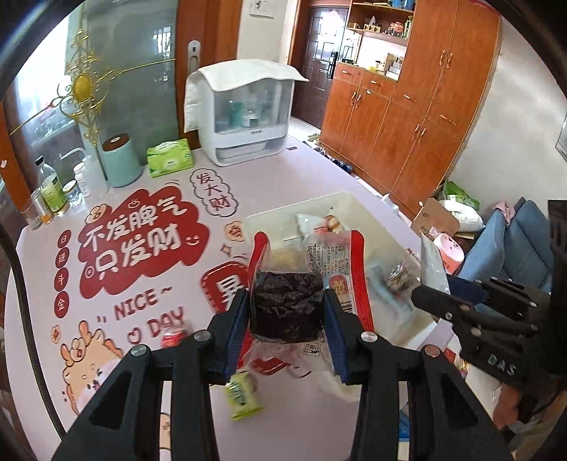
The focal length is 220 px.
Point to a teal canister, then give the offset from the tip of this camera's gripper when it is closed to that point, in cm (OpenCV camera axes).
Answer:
(120, 160), offset (-42.7, -24.7, 30.1)

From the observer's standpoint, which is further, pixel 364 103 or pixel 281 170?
pixel 364 103

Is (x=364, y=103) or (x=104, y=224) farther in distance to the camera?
(x=364, y=103)

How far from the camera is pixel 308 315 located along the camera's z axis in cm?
10.5

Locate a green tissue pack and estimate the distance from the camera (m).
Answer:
[170, 161], 0.510 m

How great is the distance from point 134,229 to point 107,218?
0.11 m

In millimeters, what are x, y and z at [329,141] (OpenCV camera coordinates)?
(502, -1037, 2087)

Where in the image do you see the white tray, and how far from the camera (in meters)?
(340, 202), 0.438 meters

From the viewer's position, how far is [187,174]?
54.1 cm

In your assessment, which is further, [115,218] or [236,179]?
[236,179]

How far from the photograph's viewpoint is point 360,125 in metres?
1.70

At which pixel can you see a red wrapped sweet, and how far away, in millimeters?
(172, 334), 261 millimeters

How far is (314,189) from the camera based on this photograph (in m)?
0.56

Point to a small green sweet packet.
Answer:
(241, 391)

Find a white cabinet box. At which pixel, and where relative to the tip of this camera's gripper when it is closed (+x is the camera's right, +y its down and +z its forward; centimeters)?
[245, 117], offset (-9.7, -35.9, 37.3)

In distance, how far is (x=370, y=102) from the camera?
1501mm

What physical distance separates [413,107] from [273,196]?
154.7 centimetres

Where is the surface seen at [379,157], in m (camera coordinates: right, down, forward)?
(0.864, -0.731, 1.699)

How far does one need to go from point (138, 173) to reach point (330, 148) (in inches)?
79.00

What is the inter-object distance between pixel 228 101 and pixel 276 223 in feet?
1.10

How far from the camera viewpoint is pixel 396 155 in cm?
154.9

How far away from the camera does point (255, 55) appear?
505 mm

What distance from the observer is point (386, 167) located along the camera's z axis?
1685 mm
